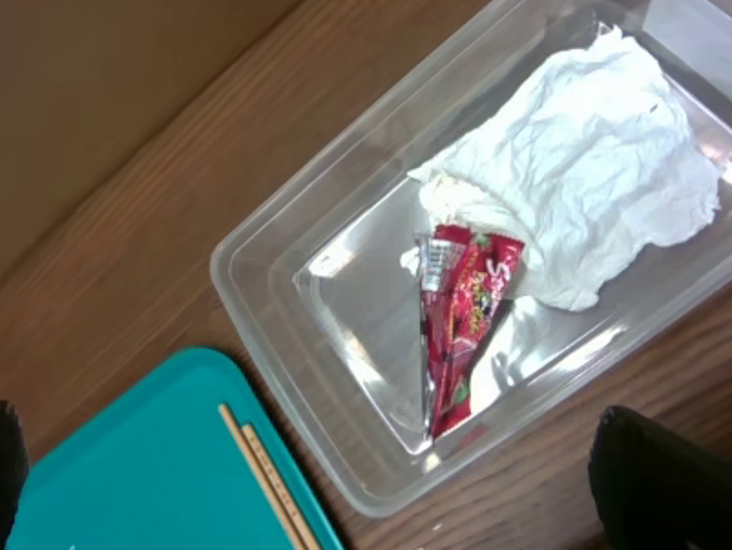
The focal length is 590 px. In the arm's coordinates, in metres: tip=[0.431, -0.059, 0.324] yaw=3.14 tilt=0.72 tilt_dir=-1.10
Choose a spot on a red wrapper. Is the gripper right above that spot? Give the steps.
Red wrapper: pixel (460, 322)
Going straight down, the gripper lands at: (494, 363)
Error right in the image ≈ -0.013 m
Error up in the image ≈ 0.026 m
Image right, in the arm's axes = (cos(yaw), sin(yaw)) = (cos(3.14), sin(3.14)) = (-1.000, 0.002)
Image up, in the arm's axes = (-sin(yaw), cos(yaw)) = (-0.002, -1.000)
Move = error right × image right + error up × image up = -0.013 × (-1.000, 0.002) + 0.026 × (-0.002, -1.000) = (0.013, -0.026) m
New position = tip + move = (0.431, -0.059) + (0.013, -0.026) = (0.444, -0.085) m
Length of the move = √(0.013² + (-0.026)²) = 0.029 m
Lined up (within 0.02 m)? 0.029 ≥ 0.02, so no
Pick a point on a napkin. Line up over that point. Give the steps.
Napkin: pixel (585, 174)
Going straight down, the gripper lands at: (494, 363)
Error right in the image ≈ 0.064 m
Error up in the image ≈ 0.117 m
Image right, in the arm's axes = (cos(yaw), sin(yaw)) = (cos(3.14), sin(3.14)) = (-1.000, 0.002)
Image up, in the arm's axes = (-sin(yaw), cos(yaw)) = (-0.002, -1.000)
Move = error right × image right + error up × image up = 0.064 × (-1.000, 0.002) + 0.117 × (-0.002, -1.000) = (-0.064, -0.117) m
New position = tip + move = (0.431, -0.059) + (-0.064, -0.117) = (0.367, -0.176) m
Length of the move = √((-0.064)² + (-0.117)²) = 0.133 m
Lined up to begin with (within 0.02 m)? 0.133 ≥ 0.02, so no
